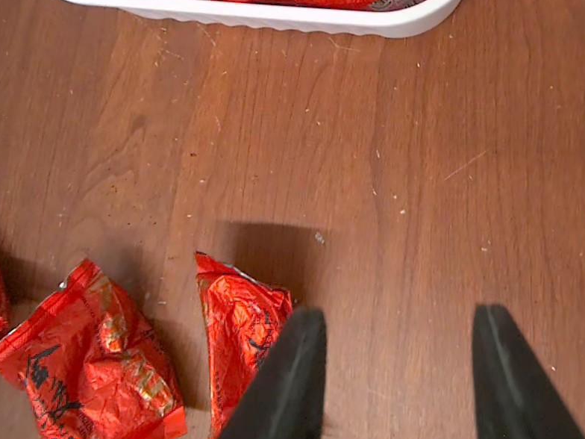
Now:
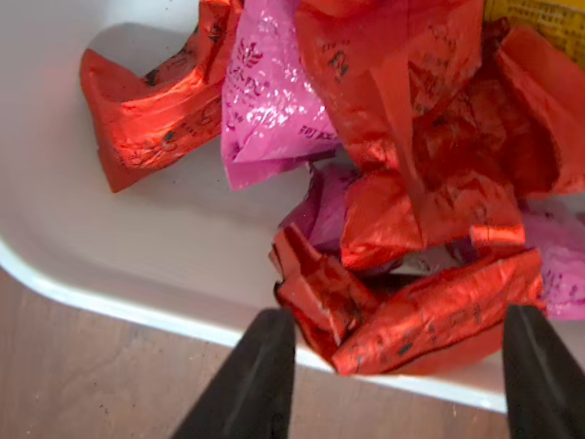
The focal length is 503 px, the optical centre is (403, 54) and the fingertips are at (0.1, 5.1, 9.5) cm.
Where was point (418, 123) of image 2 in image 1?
out of view
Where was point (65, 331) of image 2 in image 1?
[91, 133]
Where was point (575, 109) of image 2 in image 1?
out of view
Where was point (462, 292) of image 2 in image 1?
out of view
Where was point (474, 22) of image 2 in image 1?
out of view
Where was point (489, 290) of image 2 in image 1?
out of view
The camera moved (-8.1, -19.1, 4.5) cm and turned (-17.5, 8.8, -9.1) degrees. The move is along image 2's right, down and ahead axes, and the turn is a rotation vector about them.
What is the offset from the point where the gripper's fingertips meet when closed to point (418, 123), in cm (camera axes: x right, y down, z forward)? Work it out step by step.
In image 1: out of view, so can't triangulate
Estimated depth ≈ 14.3 cm
Right of the camera ≈ 0.4 cm
Down from the camera ≈ 1.8 cm
From the fingertips = (right, down, depth) - fingertips = (0.4, 1.8, 14.3) - (0.1, 5.1, 9.5) = (0.3, -3.3, 4.8) cm
Between the fingers? no
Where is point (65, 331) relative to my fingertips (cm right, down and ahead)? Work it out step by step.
In image 1: (91, 133)
Lens distortion: small
With the camera's turn undone = (91, 133) rotated by (17.5, -8.8, 9.1) degrees = (-31, -86)
Shift in y = -86 - 331 = -417 px
Pixels from centre = -86 - 54 = -140 px
Depth = (focal length × move down - pixels from centre × move ahead) / shift = (503 × (-19.1) - (-140) × 4.5) / (-417) = (-9607.3 - (-630)) / (-417) = -8977.3 / (-417) = 21.5 cm
Right of the camera ≈ -14.5 cm
Down from the camera ≈ 11.1 cm
From the fingertips = (right, down, depth) - fingertips = (-14.5, 11.1, 21.5) - (0.1, 5.1, 9.5) = (-14.6, 6.0, 12.0) cm
Between the fingers? no
